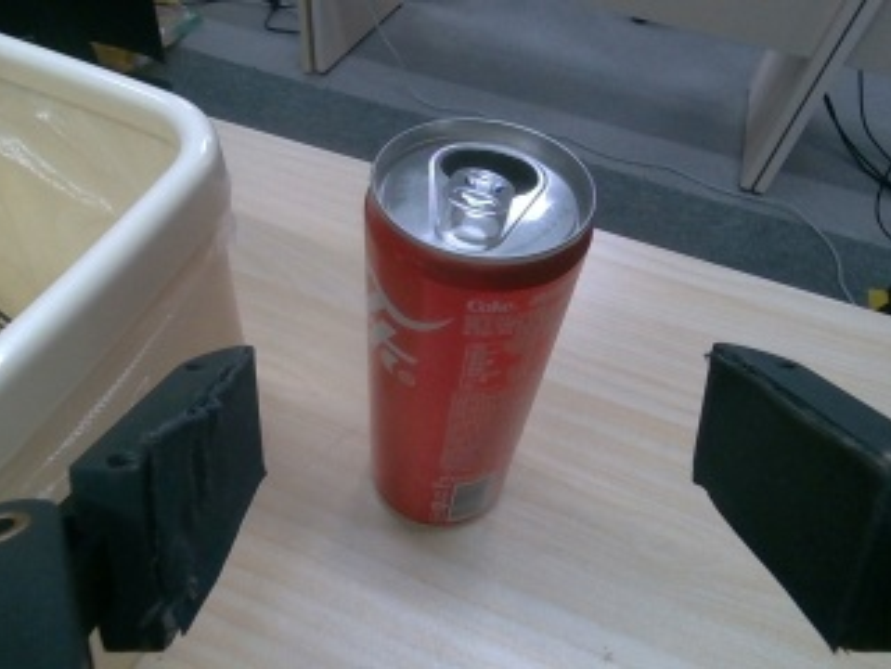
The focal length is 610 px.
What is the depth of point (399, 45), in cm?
177.7
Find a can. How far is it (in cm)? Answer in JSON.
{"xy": [483, 190], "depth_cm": 14.3}
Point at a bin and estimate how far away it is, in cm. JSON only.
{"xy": [32, 188], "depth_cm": 20.4}
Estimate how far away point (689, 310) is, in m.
0.324
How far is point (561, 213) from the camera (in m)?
0.141
